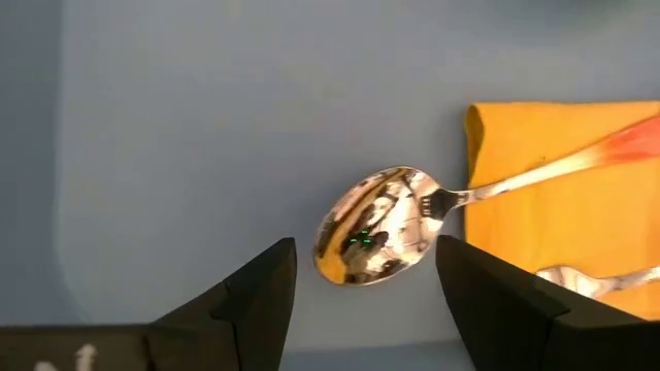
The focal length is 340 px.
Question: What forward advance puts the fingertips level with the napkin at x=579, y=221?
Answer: Approximately 5.7 centimeters.

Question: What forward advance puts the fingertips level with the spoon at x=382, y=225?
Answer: Approximately 1.7 centimeters.

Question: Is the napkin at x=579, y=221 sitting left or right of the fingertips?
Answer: Right.

